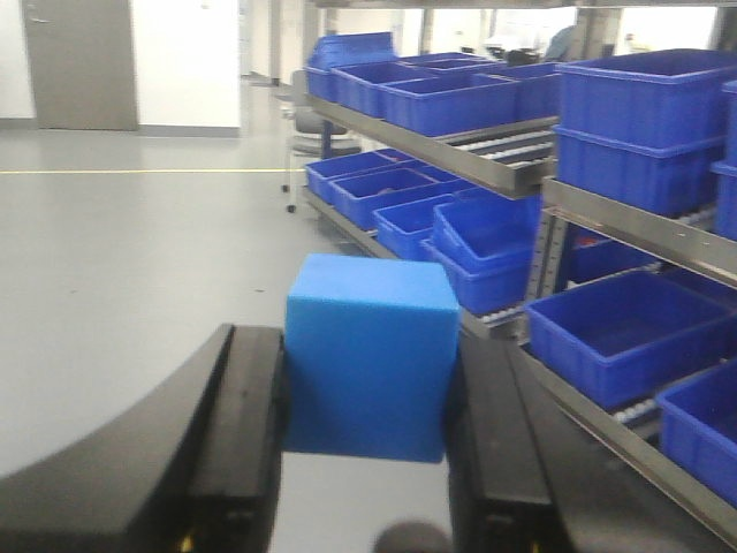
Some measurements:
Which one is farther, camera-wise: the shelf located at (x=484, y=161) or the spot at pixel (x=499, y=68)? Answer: The spot at pixel (x=499, y=68).
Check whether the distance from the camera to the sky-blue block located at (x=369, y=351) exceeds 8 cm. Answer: Yes
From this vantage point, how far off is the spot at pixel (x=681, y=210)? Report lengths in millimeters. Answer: Estimated at 1217 mm.
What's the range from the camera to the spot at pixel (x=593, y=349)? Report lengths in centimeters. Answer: The camera is 144.7 cm from the spot at pixel (x=593, y=349).
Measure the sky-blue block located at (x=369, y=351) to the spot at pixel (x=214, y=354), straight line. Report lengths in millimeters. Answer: Approximately 28 mm.
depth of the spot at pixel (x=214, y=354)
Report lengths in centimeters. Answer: It's roughly 10.1 cm from the lens.
